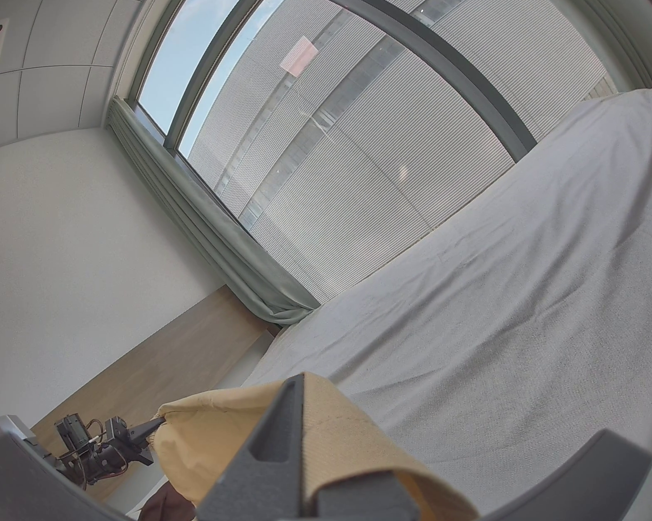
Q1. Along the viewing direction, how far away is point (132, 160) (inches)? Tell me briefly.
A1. 49 inches.

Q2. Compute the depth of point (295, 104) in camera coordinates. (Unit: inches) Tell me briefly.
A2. Depth: 39 inches.

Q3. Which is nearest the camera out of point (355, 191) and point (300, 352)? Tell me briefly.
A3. Point (300, 352), it seems.

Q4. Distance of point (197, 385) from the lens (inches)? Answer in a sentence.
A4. I'd estimate 32 inches.

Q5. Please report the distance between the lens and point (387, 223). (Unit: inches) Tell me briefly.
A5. Depth: 42 inches.

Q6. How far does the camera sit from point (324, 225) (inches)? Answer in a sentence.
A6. The camera is 47 inches from point (324, 225).

